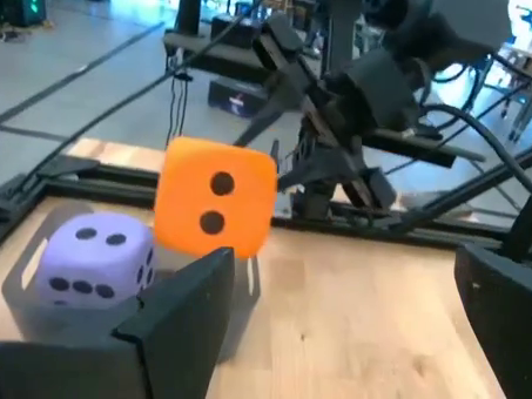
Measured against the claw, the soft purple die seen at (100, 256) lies left.
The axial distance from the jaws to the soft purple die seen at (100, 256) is 18.8 centimetres.
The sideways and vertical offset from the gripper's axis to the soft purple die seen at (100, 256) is 18.8 centimetres left and 10.7 centimetres down.
